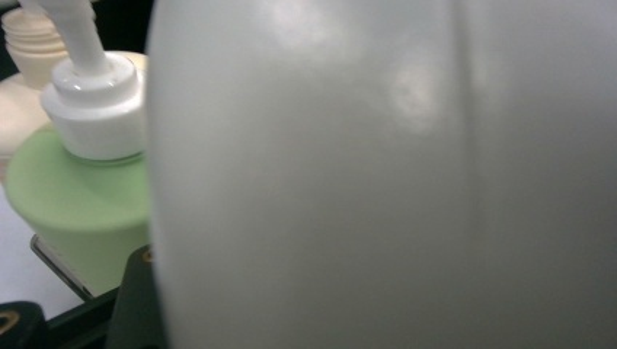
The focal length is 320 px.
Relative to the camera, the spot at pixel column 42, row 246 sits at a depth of 21.0cm.
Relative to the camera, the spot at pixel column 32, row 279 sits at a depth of 26.8cm.
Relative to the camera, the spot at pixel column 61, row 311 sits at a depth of 25.3cm.
